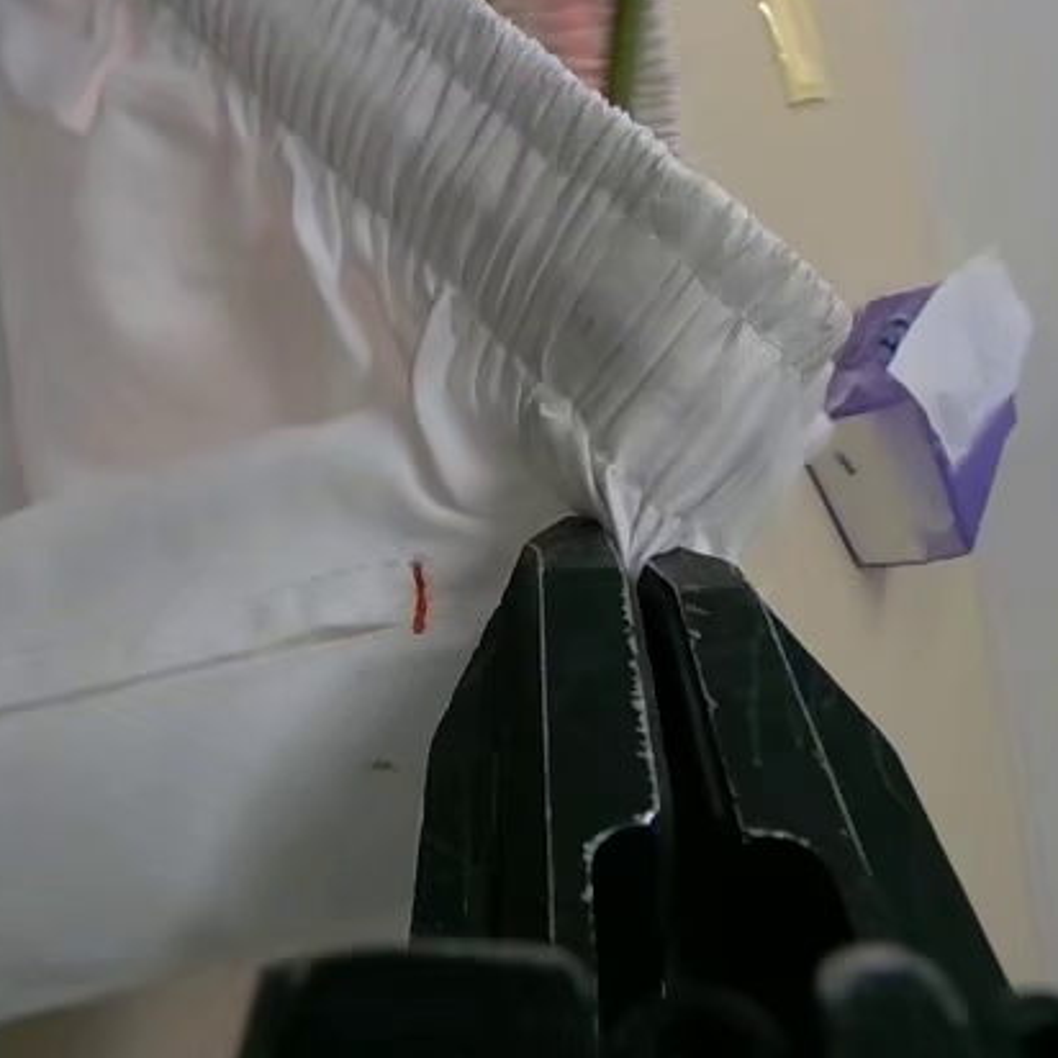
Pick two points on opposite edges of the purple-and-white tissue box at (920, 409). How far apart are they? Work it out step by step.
True size: about 14.4 cm
Endpoints: (885, 564), (951, 276)
Apparent size = sqrt((951 - 885)^2 + (564 - 276)^2) = 295 px
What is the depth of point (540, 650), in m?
0.07
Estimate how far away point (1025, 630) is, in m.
0.60
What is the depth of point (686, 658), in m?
0.07
